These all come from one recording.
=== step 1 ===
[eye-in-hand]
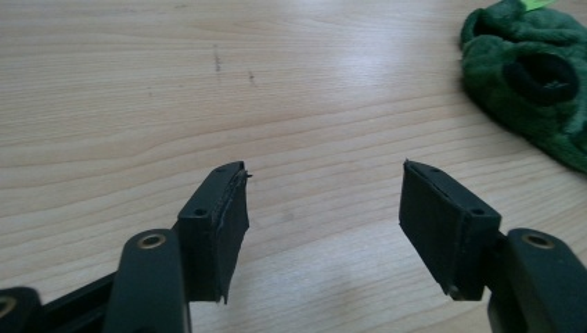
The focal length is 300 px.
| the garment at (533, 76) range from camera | 18 centimetres |
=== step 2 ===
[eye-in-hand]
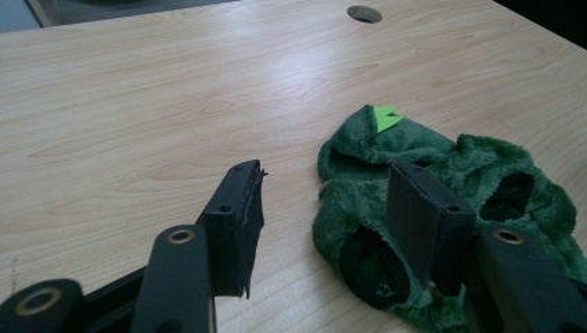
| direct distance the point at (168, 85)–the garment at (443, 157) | 25 centimetres |
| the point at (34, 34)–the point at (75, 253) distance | 26 centimetres |
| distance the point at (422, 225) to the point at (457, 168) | 16 centimetres |
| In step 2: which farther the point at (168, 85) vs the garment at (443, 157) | the point at (168, 85) |
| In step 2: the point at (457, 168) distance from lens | 22 centimetres |
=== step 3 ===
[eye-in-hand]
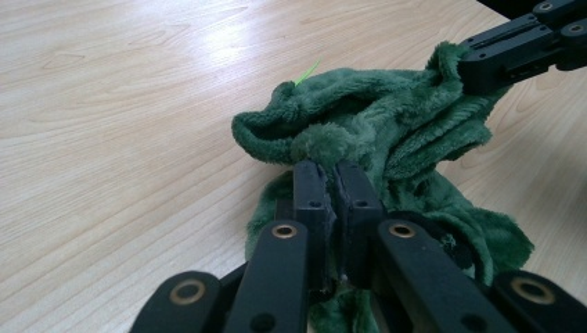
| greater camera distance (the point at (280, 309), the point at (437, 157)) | the point at (437, 157) |
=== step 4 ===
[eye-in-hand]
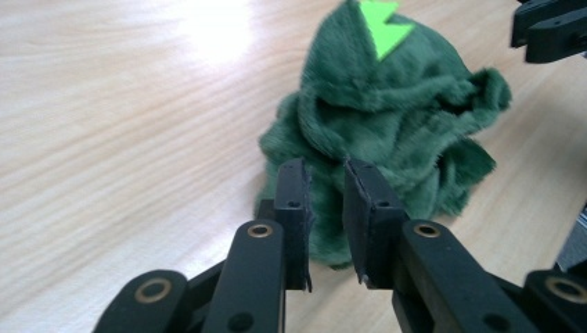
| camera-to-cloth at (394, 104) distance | 15 centimetres |
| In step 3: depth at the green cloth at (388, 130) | 14 centimetres |
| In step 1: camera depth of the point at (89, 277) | 12 centimetres |
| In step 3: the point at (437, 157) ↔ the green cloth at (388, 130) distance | 4 centimetres |
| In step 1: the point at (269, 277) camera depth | 13 centimetres |
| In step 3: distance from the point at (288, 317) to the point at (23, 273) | 19 centimetres |
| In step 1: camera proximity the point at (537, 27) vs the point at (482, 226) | the point at (482, 226) |
